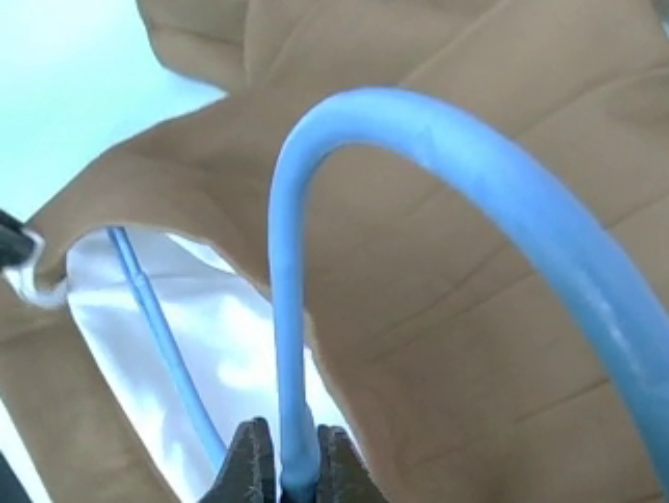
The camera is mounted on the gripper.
<question>what is distance of the spot at pixel x=640, y=466 to the camera
Roughly is fine.</question>
<answer>about 29 centimeters</answer>
<question>Compute the depth of the spot at pixel x=547, y=210 in camera coordinates. Roughly is fine.</question>
<answer>about 7 centimeters</answer>
<question>Tell me the distance from the viewpoint to the spot at pixel x=248, y=150. Roughly is fine.</question>
<answer>about 36 centimeters</answer>
<question>I want to know how far the spot at pixel x=474, y=279 is from the spot at pixel x=424, y=346. Roughly is fine.</question>
<answer>about 3 centimeters</answer>
<question>Based on this photo, what's the distance between the spot at pixel x=640, y=466 and the spot at pixel x=362, y=329? Roughly is fine.</question>
<answer>about 12 centimeters</answer>
<question>How far is the spot at pixel x=474, y=279 from me, looking through this camera? Roughly is fine.</question>
<answer>about 33 centimeters</answer>
<question>Along the viewing direction, how far away is the spot at pixel x=362, y=329? Roughly is fine.</question>
<answer>about 34 centimeters</answer>
<question>How far is the spot at pixel x=248, y=150 away from the spot at pixel x=547, y=210? Roughly is fine.</question>
<answer>about 30 centimeters</answer>
